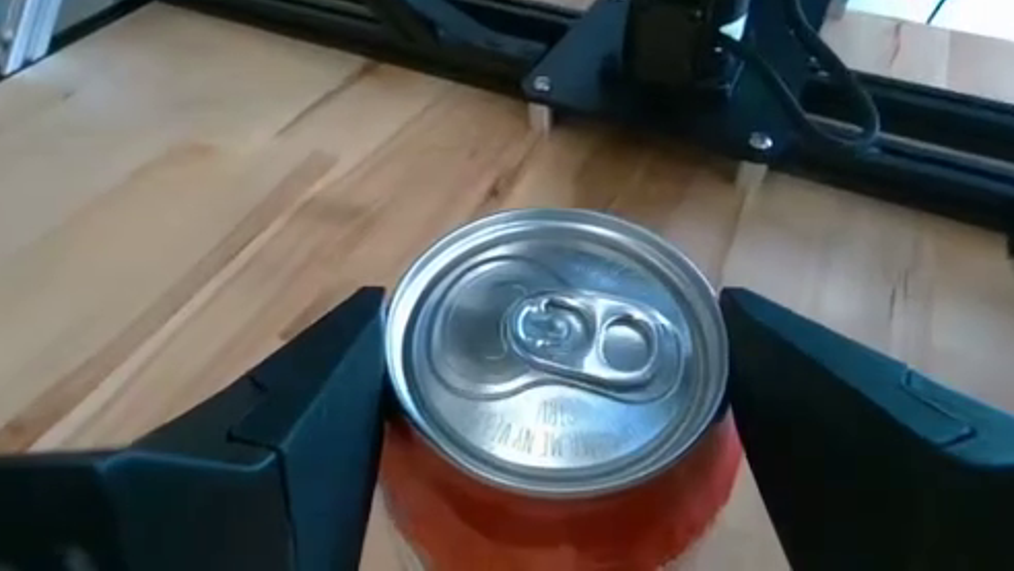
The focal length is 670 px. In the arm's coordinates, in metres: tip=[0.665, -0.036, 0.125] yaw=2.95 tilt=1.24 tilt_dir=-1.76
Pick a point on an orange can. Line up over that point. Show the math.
Orange can: pixel (555, 376)
Going straight down, the gripper lands at: (570, 315)
Offset right in the picture ≈ -0.004 m
Offset up in the picture ≈ -0.016 m
Picture right, in the arm's axes = (cos(yaw), sin(yaw)) = (cos(2.95), sin(2.95)) = (-0.982, 0.190)
Picture up, in the arm's axes = (-sin(yaw), cos(yaw)) = (-0.190, -0.982)
Move = offset right × picture right + offset up × picture up = -0.004 × (-0.982, 0.190) + (-0.016) × (-0.190, -0.982) = (0.007, 0.015) m
Goal = tip + move = (0.665, -0.036) + (0.007, 0.015) = (0.672, -0.021) m
Length of the move = √(0.007² + 0.015²) = 0.017 m
Lined up before the move (within 0.02 m)? 0.017 < 0.02, so yes
